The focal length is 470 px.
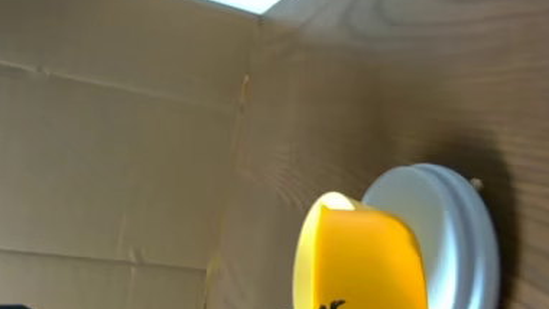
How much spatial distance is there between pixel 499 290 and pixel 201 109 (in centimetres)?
87.3

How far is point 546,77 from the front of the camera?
27.6 centimetres

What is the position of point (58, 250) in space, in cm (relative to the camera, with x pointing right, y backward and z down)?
(-46.9, -102.4, 21.0)

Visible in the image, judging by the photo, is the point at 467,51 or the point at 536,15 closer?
the point at 536,15

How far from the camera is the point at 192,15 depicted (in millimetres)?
1051

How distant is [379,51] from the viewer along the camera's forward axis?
1.615ft

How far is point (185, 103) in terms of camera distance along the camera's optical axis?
1061mm

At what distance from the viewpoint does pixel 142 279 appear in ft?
3.526

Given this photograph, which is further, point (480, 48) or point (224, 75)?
point (224, 75)

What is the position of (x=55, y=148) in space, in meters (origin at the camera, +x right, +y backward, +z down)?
(-0.457, -1.004, -0.012)

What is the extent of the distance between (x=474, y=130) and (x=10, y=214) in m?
0.973

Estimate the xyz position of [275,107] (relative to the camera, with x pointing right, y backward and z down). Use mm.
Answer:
(3, -831, -81)

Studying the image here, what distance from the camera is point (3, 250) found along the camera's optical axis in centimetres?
99.8

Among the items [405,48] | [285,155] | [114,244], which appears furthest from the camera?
[114,244]

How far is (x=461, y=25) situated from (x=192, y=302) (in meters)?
0.938

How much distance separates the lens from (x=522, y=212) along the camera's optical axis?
0.272 metres

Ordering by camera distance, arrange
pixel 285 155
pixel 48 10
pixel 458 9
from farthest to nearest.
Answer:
pixel 48 10 → pixel 285 155 → pixel 458 9

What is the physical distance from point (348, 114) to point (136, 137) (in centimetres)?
63.6

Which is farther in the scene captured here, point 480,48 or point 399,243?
point 480,48

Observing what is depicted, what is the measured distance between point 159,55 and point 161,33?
46mm

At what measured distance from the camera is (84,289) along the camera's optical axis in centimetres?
104.6

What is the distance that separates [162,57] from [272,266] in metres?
0.562

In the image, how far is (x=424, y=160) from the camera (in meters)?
0.378
